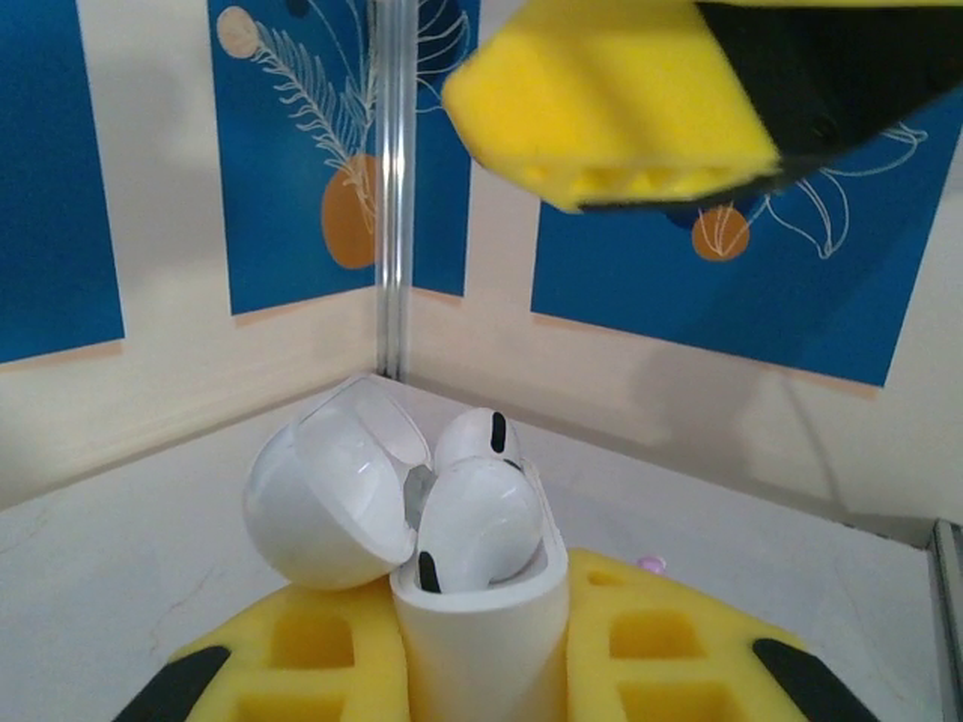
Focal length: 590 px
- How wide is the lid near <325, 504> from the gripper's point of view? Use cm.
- 2.0 cm.
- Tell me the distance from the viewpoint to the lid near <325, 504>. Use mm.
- 61 mm.
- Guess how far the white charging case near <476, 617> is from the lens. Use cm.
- 6.1 cm.
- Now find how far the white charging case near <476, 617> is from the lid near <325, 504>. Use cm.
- 1.9 cm.
